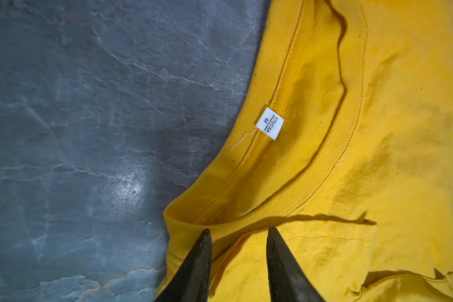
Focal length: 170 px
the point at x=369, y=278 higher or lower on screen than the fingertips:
lower
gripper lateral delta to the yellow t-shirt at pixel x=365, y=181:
right 0.105 m
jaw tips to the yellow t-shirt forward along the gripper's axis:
0.051 m
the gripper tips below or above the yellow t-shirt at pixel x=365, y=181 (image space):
below
